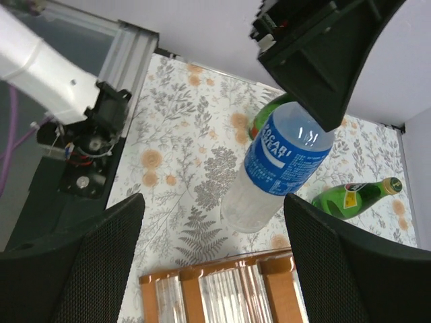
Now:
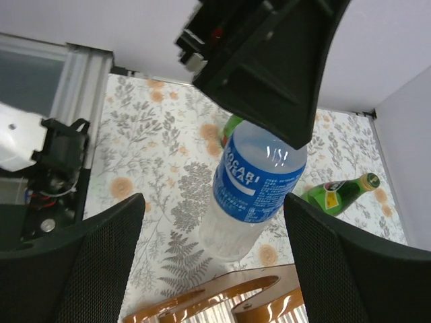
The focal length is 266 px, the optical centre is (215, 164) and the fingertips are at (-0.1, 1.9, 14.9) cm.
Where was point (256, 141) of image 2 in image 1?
[292, 121]
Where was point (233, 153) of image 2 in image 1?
[271, 129]
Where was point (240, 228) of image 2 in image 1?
[263, 199]
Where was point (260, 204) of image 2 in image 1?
[286, 178]
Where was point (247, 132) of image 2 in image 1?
[286, 113]
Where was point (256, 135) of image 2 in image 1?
[293, 116]
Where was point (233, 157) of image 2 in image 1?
[270, 132]
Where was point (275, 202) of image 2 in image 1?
[299, 177]
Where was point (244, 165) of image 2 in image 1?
[279, 139]
